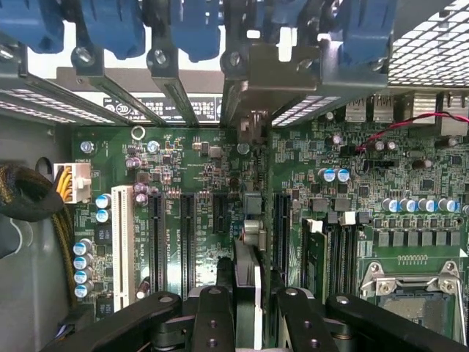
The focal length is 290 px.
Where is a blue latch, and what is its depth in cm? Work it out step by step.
Position in the image: (197, 25)
Opposite edges: (171, 31), (219, 31)
Span in pixels = 219 − 171 = 48 px
Actual span ≈ 1.2 cm
Distance = focal length × actual span / span in pixels = 290 × 1.2 / 48 = 7.2 cm
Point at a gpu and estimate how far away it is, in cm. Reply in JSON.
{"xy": [246, 276], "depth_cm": 12.6}
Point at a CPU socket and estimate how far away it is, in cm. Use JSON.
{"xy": [411, 294], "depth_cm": 20.1}
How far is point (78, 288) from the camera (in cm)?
17.9
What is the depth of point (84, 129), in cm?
18.3
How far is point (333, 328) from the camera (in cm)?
9.4
